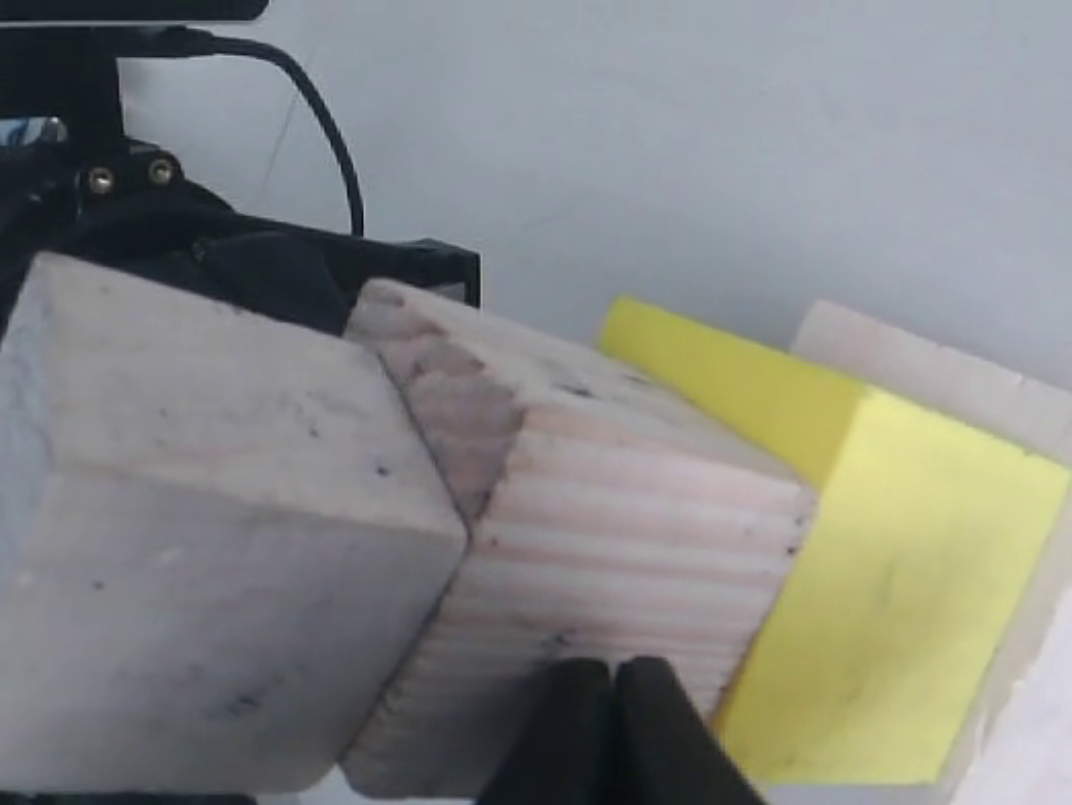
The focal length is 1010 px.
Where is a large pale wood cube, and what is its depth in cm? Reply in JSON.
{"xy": [204, 528], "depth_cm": 9.2}
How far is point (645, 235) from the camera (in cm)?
40.3
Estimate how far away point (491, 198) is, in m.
0.498
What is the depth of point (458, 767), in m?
0.124
